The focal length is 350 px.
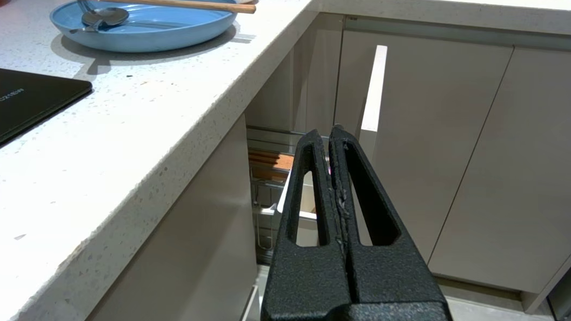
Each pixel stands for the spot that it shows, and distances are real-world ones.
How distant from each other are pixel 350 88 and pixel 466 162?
317 mm

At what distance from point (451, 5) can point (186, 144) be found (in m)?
0.563

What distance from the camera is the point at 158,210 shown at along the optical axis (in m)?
0.230

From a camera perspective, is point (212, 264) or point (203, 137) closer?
point (203, 137)

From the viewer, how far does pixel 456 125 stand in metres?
0.741

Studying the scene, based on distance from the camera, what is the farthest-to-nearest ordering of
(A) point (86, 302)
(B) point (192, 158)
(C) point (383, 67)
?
(C) point (383, 67) > (B) point (192, 158) > (A) point (86, 302)

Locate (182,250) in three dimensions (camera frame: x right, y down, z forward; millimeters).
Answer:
(-94, 82, 318)

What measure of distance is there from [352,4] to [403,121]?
0.898 ft

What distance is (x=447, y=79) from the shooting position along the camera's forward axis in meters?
0.691

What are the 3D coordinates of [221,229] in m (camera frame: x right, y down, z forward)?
(-0.077, 0.083, 0.419)

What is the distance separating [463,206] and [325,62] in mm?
496

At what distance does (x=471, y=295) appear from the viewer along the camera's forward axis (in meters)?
1.061

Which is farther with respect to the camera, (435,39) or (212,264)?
(435,39)

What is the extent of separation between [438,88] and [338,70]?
207 millimetres

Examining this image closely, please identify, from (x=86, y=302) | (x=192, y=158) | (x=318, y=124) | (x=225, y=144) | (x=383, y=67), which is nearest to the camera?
(x=86, y=302)

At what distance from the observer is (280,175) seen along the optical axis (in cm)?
67.5

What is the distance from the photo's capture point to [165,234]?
0.926 feet

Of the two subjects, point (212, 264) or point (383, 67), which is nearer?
point (212, 264)

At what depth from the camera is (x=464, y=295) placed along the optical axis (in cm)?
106.2

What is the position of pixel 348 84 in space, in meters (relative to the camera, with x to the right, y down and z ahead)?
(0.135, -0.164, 0.758)

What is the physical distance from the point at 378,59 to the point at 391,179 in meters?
0.348

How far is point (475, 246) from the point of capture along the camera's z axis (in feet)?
3.042

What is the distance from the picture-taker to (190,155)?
262mm
